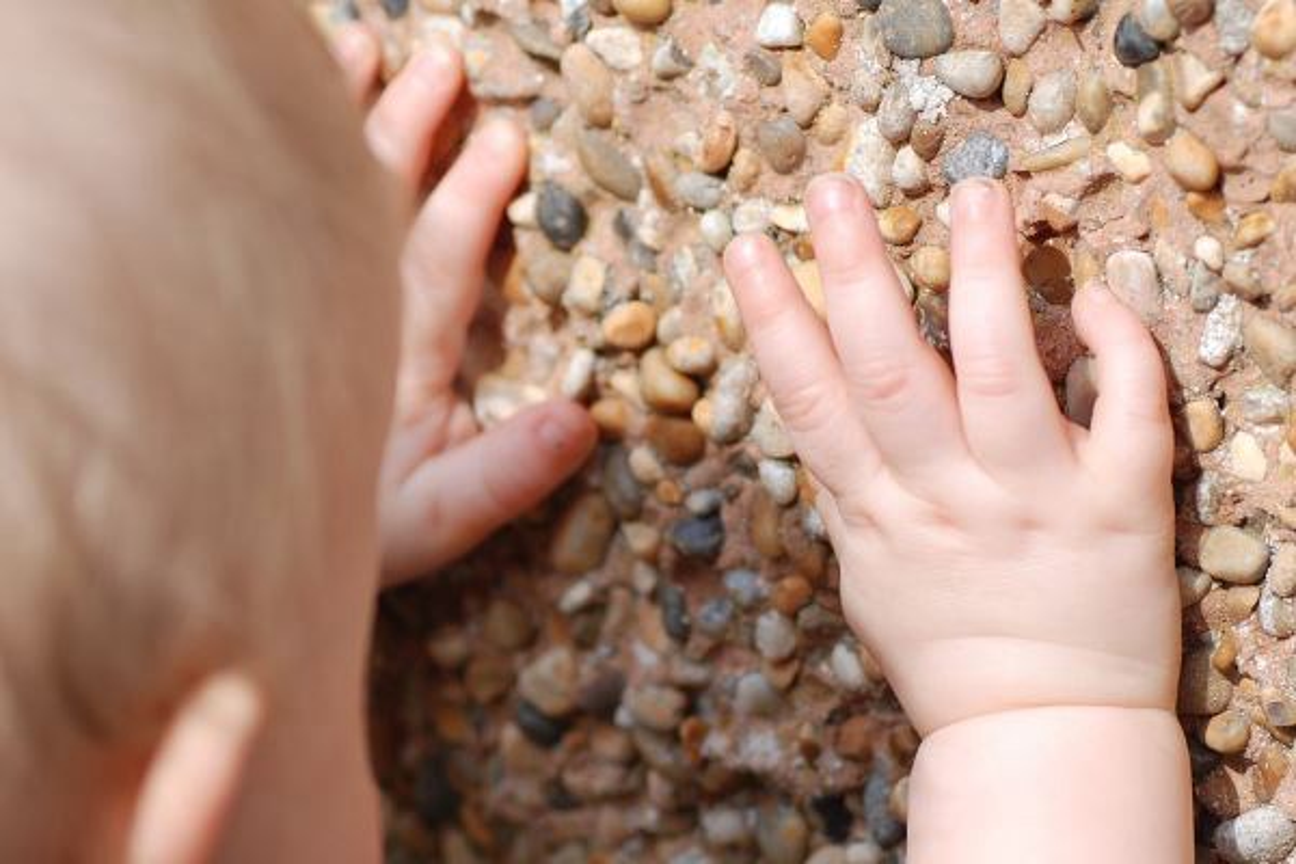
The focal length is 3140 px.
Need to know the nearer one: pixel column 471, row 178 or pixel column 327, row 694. pixel column 327, row 694
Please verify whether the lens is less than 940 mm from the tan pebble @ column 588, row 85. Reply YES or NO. YES
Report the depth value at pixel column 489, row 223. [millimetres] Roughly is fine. 569
